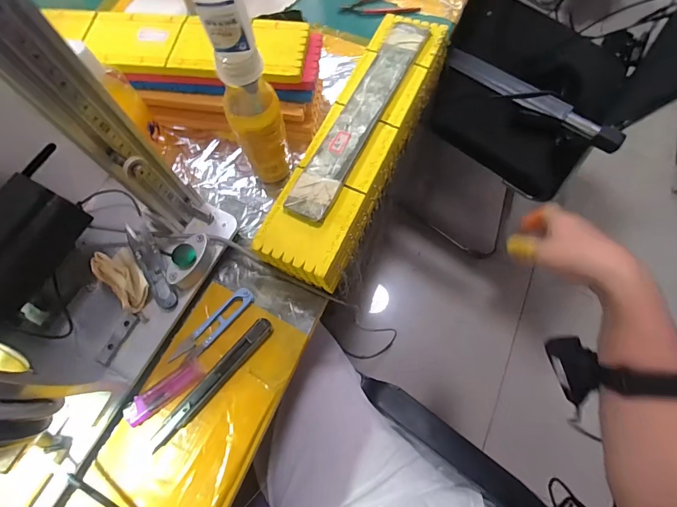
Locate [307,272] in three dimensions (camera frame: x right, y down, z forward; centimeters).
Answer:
(-2.8, 1.7, 33.0)

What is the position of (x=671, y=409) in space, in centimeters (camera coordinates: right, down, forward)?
(29.5, 13.8, 31.8)

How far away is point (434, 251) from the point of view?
1.216m

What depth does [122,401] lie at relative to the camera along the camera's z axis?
340 millimetres

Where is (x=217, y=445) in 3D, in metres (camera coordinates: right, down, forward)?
(-0.112, 0.179, 0.335)

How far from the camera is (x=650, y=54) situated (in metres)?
0.884

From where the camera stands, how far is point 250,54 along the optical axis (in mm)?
295

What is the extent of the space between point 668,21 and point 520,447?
3.561 ft

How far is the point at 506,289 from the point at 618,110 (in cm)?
58.0

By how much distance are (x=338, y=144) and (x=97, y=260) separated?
0.883 feet

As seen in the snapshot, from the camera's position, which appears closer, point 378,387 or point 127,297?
point 127,297

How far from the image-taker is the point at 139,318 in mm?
361

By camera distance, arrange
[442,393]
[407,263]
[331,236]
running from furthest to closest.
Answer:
[407,263]
[442,393]
[331,236]

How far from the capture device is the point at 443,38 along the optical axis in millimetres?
433

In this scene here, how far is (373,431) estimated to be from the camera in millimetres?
485

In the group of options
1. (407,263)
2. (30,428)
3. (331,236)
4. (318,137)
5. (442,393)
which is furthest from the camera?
(407,263)

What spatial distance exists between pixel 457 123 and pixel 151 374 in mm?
805

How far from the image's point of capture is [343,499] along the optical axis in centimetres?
45.7

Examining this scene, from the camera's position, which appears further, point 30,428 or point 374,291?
point 374,291

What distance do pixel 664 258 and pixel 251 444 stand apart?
1.705m

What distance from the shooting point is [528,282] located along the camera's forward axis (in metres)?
1.151

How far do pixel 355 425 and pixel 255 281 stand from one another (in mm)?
247

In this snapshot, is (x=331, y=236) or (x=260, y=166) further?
(x=260, y=166)
